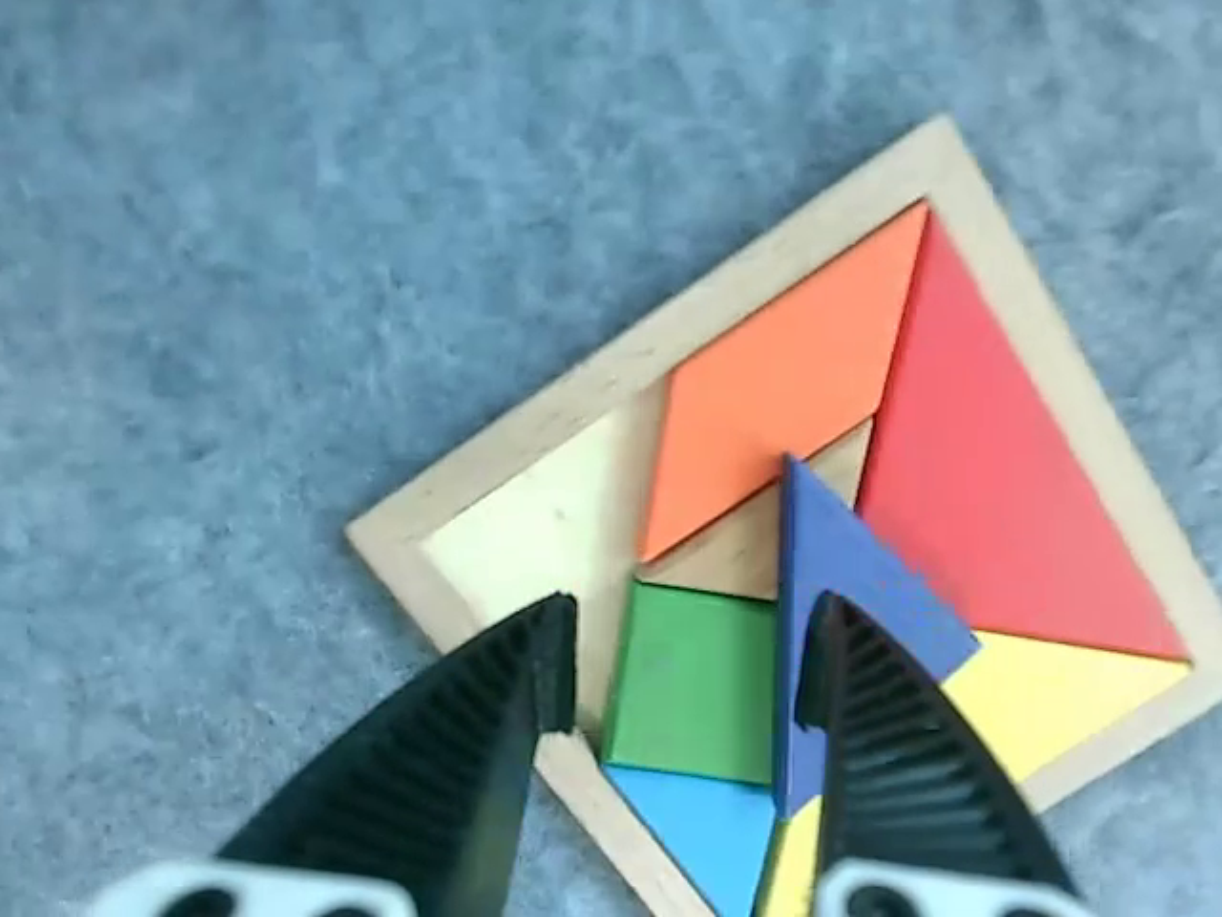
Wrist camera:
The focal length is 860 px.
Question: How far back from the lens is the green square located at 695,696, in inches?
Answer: Approx. 6.0 in.

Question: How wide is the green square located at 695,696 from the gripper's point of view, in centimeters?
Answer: Approx. 2.8 cm.

